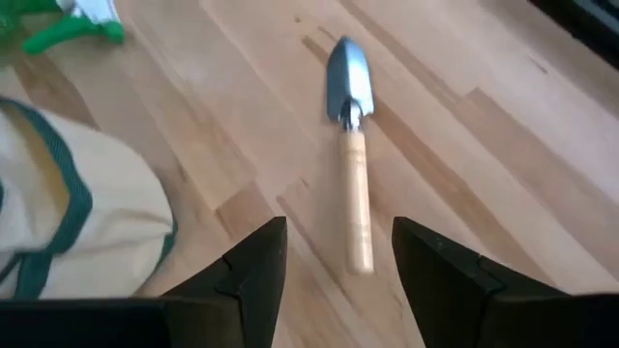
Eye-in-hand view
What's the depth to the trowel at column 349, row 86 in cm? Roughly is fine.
23
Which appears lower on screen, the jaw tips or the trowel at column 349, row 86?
the jaw tips
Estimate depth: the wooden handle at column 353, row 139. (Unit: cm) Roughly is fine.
21
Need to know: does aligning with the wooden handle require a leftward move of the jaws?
no
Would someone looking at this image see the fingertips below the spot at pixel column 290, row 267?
no
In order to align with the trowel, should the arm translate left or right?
right
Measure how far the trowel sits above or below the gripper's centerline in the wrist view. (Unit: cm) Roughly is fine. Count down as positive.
-3
